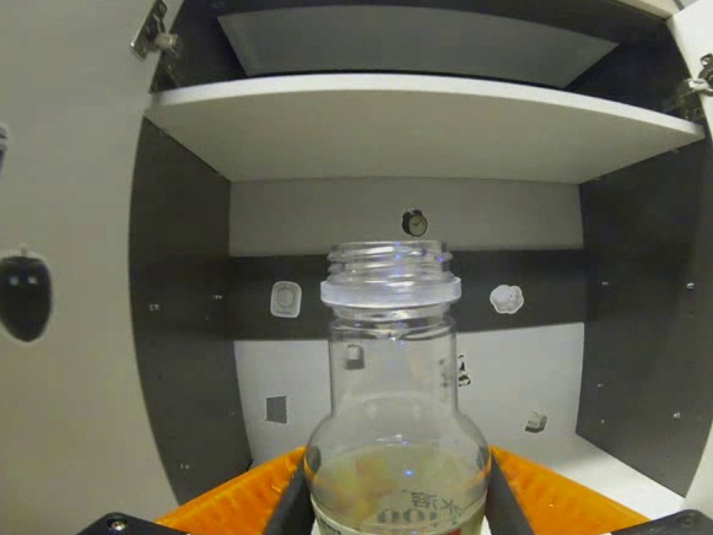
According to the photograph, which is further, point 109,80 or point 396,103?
point 396,103

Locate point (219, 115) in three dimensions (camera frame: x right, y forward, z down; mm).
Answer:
(-111, 275, -134)

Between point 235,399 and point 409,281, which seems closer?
point 409,281

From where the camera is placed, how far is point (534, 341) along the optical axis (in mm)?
484

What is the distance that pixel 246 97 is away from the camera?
0.250 meters

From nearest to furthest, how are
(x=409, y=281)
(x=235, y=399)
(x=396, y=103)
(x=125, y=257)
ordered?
(x=409, y=281)
(x=125, y=257)
(x=396, y=103)
(x=235, y=399)

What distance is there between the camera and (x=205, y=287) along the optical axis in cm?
39.4

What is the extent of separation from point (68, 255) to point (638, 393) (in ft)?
1.761

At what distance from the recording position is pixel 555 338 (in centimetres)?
48.4

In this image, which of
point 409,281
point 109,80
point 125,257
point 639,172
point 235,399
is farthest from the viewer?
point 235,399

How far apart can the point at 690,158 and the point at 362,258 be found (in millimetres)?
370

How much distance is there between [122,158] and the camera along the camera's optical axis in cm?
19.9

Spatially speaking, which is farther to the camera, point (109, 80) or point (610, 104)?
point (610, 104)

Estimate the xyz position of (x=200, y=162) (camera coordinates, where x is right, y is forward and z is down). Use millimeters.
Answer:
(-166, 378, -125)

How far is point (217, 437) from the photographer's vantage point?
370 millimetres

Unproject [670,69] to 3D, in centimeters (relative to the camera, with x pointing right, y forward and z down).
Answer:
(30.5, 24.9, -23.4)

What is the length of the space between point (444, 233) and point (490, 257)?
2.73 inches

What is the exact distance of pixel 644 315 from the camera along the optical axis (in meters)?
0.353

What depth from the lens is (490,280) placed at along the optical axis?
48.6 centimetres

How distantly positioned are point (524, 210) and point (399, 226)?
0.574 ft

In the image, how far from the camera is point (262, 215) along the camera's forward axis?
1.592 feet

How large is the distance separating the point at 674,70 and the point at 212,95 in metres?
0.420

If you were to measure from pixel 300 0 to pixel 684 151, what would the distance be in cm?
41.5
